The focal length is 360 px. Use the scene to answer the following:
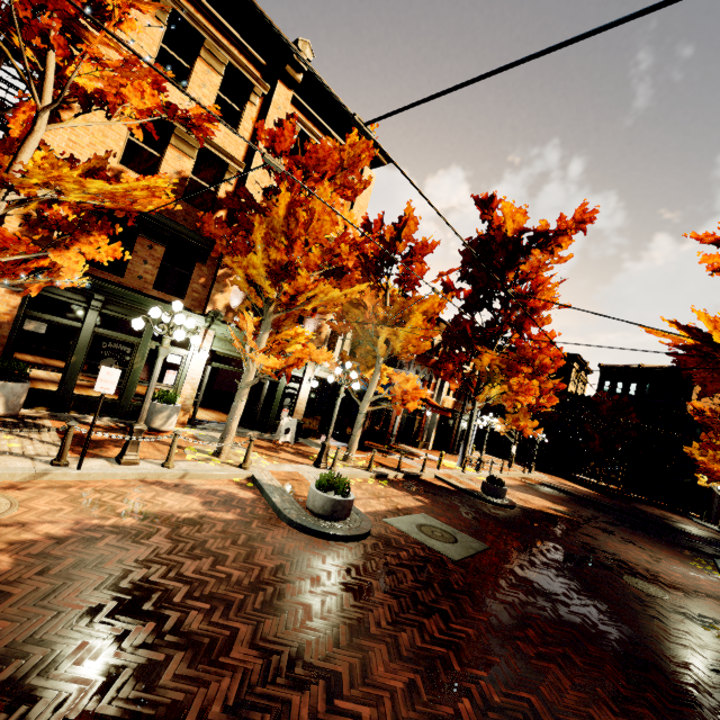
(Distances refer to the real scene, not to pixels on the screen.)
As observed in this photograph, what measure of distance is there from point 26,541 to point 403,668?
16.3ft

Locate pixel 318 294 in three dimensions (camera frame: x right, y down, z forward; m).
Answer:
(-1.15, -1.84, 10.05)

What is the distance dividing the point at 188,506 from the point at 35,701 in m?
4.13

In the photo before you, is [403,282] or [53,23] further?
[403,282]

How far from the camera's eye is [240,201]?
1066 cm

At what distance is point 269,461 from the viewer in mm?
11211

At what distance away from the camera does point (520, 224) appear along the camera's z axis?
20094 mm

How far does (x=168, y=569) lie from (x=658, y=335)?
66.7ft

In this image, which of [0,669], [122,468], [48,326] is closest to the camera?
[0,669]

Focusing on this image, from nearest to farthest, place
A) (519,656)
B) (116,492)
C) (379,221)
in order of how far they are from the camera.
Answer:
(519,656) < (116,492) < (379,221)

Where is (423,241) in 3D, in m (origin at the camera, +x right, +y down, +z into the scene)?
(2.49, -4.64, 14.08)

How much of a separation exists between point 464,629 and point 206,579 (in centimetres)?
378

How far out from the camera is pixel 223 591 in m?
4.70

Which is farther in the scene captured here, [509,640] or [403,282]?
[403,282]

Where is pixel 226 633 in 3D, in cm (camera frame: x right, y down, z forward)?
(-148, 304, 400)

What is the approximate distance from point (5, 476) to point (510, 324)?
20.3 meters

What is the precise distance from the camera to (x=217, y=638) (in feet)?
12.8

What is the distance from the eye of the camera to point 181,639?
376 cm

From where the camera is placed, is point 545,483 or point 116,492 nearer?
point 116,492

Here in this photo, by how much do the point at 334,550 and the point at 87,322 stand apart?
920cm

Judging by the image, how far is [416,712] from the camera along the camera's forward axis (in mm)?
3652

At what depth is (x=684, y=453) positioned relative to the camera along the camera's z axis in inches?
1414

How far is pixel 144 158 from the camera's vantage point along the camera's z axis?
421 inches
